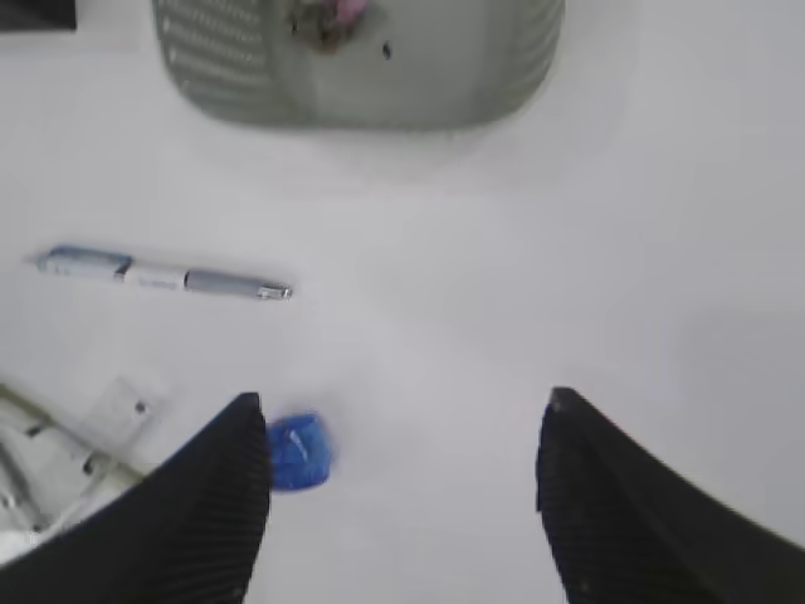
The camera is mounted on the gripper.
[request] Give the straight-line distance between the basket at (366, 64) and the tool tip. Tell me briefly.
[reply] Roughly 0.239 metres.
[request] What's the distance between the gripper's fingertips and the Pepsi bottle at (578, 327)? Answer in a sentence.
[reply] This photo doesn't show any Pepsi bottle.
